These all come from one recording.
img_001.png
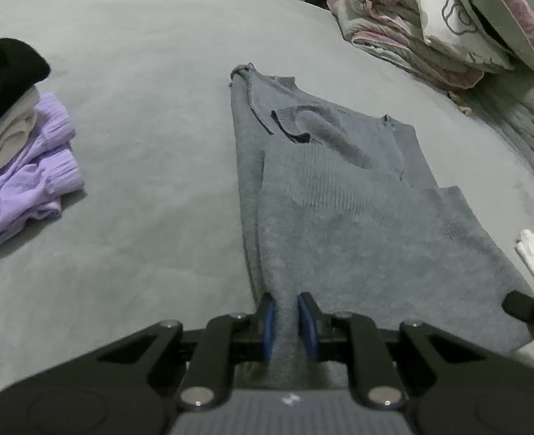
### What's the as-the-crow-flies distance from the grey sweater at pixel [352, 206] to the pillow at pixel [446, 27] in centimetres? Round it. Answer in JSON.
{"value_cm": 82}

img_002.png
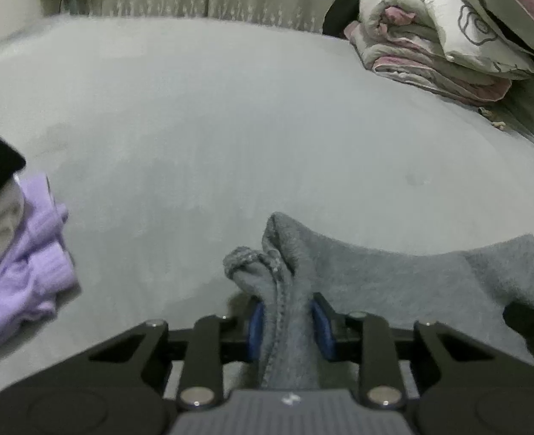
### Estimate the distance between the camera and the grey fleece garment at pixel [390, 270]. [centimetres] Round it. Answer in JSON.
{"value_cm": 19}

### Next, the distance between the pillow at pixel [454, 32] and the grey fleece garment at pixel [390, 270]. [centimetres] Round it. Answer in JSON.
{"value_cm": 82}

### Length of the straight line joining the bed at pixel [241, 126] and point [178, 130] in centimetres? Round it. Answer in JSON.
{"value_cm": 8}

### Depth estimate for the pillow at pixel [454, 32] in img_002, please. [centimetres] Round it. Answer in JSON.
{"value_cm": 64}

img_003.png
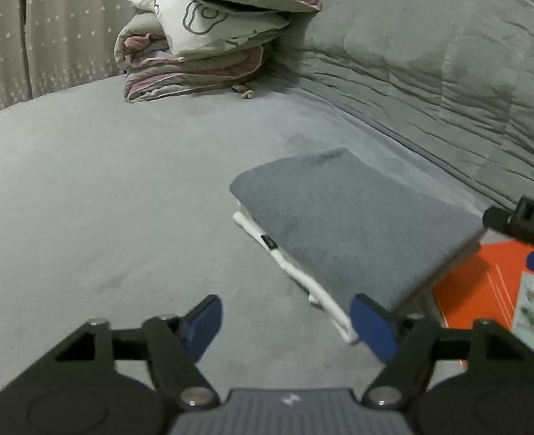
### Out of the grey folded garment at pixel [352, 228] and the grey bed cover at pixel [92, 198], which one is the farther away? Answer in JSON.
{"value": "grey bed cover"}

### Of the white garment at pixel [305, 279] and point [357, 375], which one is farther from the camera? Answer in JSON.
{"value": "white garment at pixel [305, 279]"}

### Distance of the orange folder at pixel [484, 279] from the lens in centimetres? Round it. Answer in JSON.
{"value_cm": 31}

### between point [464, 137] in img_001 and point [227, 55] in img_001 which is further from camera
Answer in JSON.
{"value": "point [464, 137] in img_001"}

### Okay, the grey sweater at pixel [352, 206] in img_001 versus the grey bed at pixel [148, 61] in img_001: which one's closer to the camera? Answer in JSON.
{"value": "grey sweater"}

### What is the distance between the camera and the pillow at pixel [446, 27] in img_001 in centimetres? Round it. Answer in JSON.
{"value_cm": 68}

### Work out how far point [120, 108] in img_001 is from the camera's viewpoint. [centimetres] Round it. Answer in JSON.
{"value_cm": 27}

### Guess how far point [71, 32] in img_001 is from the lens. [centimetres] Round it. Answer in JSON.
{"value_cm": 36}

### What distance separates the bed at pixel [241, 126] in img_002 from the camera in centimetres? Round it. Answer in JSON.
{"value_cm": 38}

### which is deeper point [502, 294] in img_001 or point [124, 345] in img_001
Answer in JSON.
{"value": "point [502, 294] in img_001"}

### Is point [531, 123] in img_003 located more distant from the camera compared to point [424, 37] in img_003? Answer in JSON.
{"value": false}

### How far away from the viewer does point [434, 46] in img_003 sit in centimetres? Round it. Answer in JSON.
{"value_cm": 48}

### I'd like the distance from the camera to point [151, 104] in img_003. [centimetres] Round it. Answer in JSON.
{"value_cm": 87}

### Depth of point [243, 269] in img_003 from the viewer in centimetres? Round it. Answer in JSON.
{"value_cm": 34}

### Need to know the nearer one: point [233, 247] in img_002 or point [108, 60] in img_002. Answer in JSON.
{"value": "point [233, 247] in img_002"}

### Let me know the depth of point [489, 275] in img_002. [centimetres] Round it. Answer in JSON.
{"value_cm": 19}

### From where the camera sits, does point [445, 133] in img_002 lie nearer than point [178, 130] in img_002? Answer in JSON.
{"value": false}

